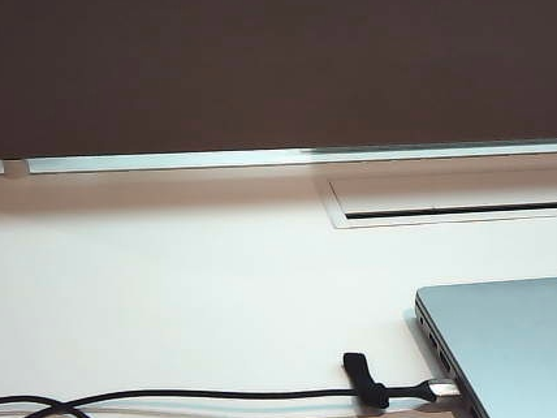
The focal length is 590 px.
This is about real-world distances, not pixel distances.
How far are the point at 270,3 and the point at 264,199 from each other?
0.184 metres

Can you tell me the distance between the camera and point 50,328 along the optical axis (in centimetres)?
38.9

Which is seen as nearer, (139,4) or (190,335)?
(190,335)

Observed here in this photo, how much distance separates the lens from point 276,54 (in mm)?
581

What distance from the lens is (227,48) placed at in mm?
574

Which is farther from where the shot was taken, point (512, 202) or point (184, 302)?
point (512, 202)

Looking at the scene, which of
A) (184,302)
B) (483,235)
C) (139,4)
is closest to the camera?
(184,302)

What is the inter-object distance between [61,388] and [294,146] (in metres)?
0.369

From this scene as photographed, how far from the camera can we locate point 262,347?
0.370 m

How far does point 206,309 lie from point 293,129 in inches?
10.77

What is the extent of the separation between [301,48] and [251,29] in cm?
5.2

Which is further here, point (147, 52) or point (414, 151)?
point (414, 151)

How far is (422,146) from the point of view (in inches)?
25.95

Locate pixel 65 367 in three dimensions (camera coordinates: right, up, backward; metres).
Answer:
(-0.126, -0.094, -0.355)

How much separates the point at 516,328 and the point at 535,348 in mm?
19

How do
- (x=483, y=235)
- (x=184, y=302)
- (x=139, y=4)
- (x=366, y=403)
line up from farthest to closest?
1. (x=139, y=4)
2. (x=483, y=235)
3. (x=184, y=302)
4. (x=366, y=403)

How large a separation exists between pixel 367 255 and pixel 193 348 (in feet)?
0.552

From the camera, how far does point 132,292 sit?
0.426 metres

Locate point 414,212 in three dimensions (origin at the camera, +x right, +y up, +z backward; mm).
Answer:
(126, -4, -541)

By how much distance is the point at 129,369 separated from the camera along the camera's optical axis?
0.353 meters

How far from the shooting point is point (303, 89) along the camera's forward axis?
0.602 m

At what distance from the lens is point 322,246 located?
1.590ft

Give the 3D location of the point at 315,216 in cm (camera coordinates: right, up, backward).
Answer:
(3.4, -0.7, -53.3)
